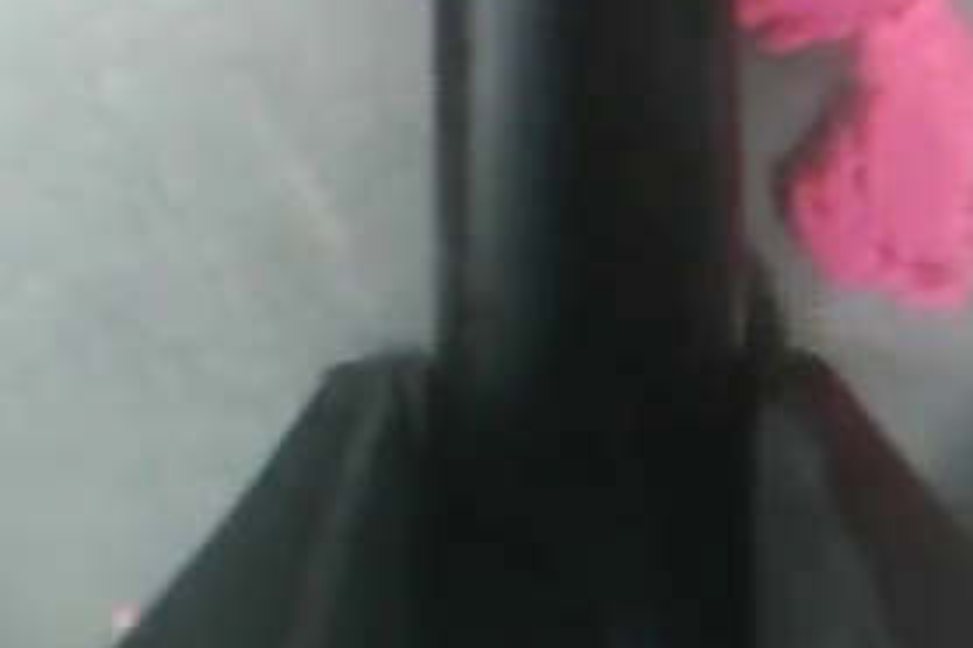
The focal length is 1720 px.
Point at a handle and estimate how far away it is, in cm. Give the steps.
Location: (586, 513)
Endpoints: (442, 131), (733, 131)
Span in pixels = 733 − 442 = 291 px
Actual span ≈ 1.8 cm
Depth = focal length × actual span ÷ span in pixels = 1720 × 1.8 ÷ 291 = 10.6 cm
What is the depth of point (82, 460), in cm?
12.2
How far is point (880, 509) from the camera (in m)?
0.096
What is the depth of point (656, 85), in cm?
10.3
